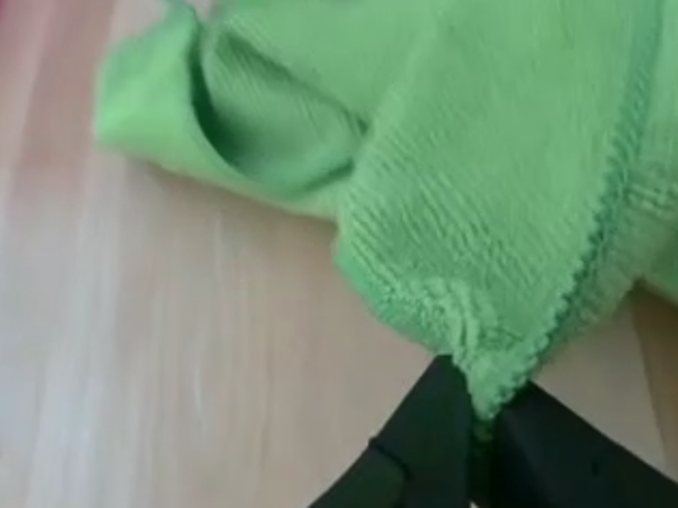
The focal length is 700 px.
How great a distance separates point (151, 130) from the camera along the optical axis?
8.44 inches

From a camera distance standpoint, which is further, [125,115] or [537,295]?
[125,115]

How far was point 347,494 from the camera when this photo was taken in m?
0.064

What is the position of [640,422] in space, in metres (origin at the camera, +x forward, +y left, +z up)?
(0.131, -0.059, -0.033)

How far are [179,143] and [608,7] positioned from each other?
0.123 m

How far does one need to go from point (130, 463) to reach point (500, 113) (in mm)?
144

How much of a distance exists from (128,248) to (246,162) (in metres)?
0.072

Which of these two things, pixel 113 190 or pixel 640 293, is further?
pixel 113 190

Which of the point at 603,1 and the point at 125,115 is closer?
the point at 603,1

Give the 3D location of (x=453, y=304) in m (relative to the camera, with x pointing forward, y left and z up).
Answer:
(0.112, -0.019, -0.008)

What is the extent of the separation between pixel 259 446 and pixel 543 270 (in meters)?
0.100

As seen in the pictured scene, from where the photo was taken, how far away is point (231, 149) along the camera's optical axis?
19.8cm

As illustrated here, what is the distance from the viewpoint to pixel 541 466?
0.224ft

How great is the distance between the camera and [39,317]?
25.7 cm

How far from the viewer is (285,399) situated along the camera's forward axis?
18.1cm

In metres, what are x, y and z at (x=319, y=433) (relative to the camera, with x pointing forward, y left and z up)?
(0.171, 0.004, -0.044)

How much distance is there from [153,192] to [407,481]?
7.98 inches

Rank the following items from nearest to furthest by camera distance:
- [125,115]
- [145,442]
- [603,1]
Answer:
1. [603,1]
2. [145,442]
3. [125,115]

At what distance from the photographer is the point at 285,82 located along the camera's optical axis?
192 mm

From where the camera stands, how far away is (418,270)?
119mm

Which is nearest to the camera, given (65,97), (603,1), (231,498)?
(603,1)

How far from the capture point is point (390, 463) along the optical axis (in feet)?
0.228

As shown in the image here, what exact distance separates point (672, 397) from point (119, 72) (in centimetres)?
20.6
